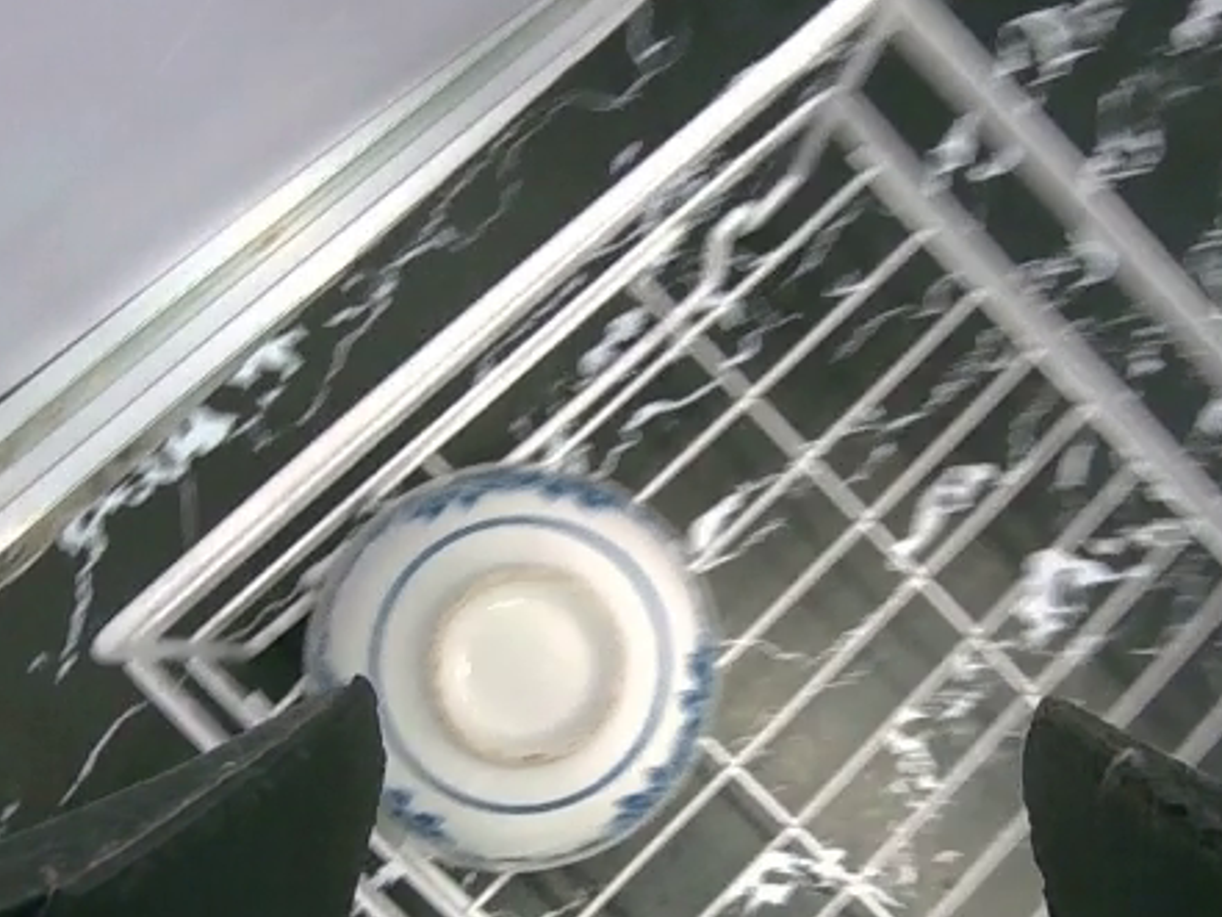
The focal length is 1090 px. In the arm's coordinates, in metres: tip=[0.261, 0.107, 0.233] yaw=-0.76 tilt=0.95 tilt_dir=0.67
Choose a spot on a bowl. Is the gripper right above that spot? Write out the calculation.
Bowl: pixel (511, 669)
Going straight down, the gripper lands at: (610, 679)
Error right in the picture ≈ -0.024 m
Error up in the picture ≈ 0.003 m
Picture right, in the arm's axes = (cos(yaw), sin(yaw)) = (cos(-0.76), sin(-0.76)) = (0.725, -0.689)
Picture up, in the arm's axes = (-sin(yaw), cos(yaw)) = (0.689, 0.725)
Move = error right × picture right + error up × picture up = -0.024 × (0.725, -0.689) + 0.003 × (0.689, 0.725) = (-0.015, 0.019) m
Target = tip + move = (0.261, 0.107) + (-0.015, 0.019) = (0.246, 0.126) m
Distance to move = √((-0.015)² + 0.019²) = 0.024 m
Lined up (within 0.02 m)? 0.024 ≥ 0.02, so no
